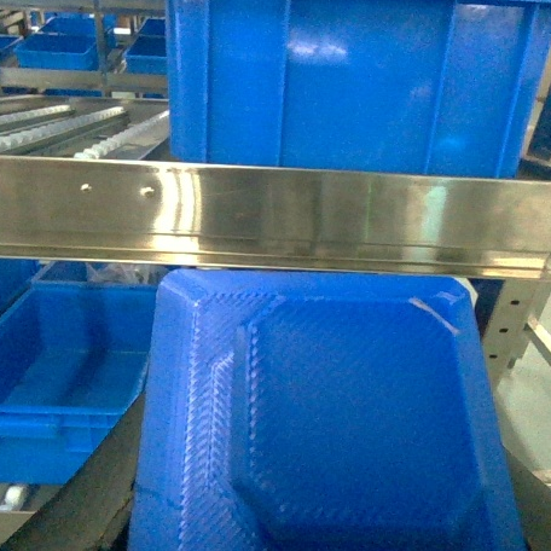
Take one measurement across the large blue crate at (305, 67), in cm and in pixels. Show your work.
Real size ~ 31.7 cm
Opposite edges: (168, 60), (537, 80)
Size in pixels = sqrt((537 - 168)**2 + (80 - 60)**2) = 370 px
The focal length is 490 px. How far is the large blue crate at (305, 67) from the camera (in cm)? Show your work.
Distance from the camera = focal length * real size / size in pixels = 490 * 31.7 / 370 = 42.0 cm
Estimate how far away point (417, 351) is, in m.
0.064
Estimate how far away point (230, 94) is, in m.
0.418
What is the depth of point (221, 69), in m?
0.409
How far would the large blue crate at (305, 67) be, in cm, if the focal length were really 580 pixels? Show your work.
Distance from the camera = focal length * real size / size in pixels = 580 * 31.7 / 370 = 49.7 cm
